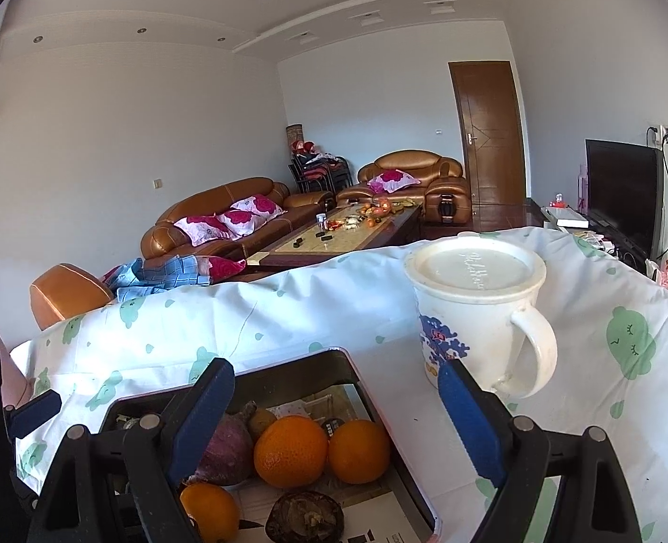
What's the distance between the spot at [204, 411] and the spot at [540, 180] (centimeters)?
Approximately 403.4 centimeters.

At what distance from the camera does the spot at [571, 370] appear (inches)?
Its depth is about 6.2 inches.

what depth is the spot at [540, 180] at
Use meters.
I'd say 2.867 meters.

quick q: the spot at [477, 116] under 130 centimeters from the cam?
Nope.

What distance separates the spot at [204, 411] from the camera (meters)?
Maybe 0.080 meters.

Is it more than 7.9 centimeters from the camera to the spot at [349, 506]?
Yep.

